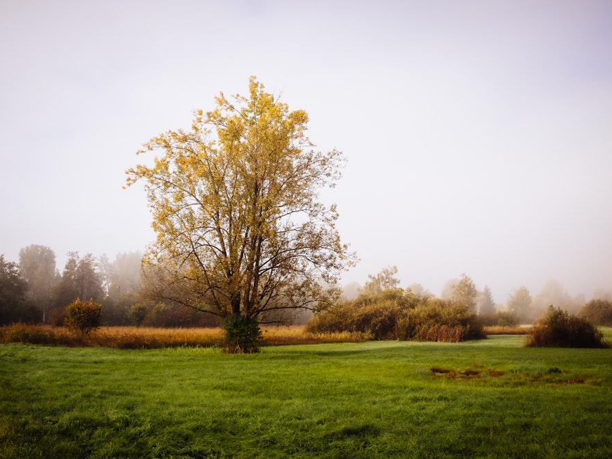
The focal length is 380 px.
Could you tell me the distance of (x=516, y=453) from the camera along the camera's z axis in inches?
200

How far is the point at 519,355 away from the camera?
48.9ft

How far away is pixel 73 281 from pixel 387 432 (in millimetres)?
61740

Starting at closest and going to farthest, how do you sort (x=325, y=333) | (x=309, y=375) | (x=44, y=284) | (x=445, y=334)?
(x=309, y=375), (x=445, y=334), (x=325, y=333), (x=44, y=284)

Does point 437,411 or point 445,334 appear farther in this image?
point 445,334

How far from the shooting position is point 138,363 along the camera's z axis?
1445 cm

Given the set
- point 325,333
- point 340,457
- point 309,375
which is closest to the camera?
point 340,457

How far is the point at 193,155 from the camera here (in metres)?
20.2

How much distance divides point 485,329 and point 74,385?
33.9 metres

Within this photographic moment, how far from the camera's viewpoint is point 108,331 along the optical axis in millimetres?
26535

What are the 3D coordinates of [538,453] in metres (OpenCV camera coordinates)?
(3.08, 2.97, 5.02)

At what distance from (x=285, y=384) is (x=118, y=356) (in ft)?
32.9

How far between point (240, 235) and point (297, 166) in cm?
495

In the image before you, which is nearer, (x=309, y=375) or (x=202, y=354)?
(x=309, y=375)

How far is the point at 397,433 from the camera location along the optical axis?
5994mm

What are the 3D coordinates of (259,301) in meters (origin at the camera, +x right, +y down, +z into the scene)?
(-2.45, 3.83, 19.96)

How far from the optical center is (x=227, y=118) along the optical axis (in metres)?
21.1

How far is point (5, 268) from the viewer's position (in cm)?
4518

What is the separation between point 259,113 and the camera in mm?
21196

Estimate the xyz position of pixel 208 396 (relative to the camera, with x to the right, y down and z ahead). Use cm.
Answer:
(-221, 377, 850)

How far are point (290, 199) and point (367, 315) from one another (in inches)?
763

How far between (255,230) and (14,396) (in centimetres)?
1225

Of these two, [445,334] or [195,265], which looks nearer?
[195,265]
